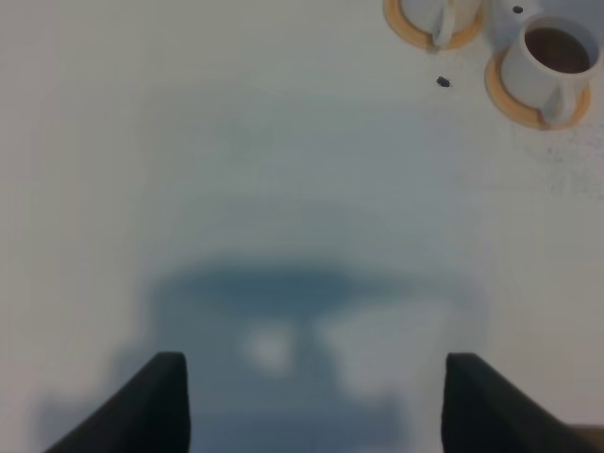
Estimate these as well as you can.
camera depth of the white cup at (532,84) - 386 mm.
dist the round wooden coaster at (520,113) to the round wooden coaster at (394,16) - 116 mm.
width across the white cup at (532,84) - 54 mm.
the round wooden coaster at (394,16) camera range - 426 mm.
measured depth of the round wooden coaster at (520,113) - 405 mm.
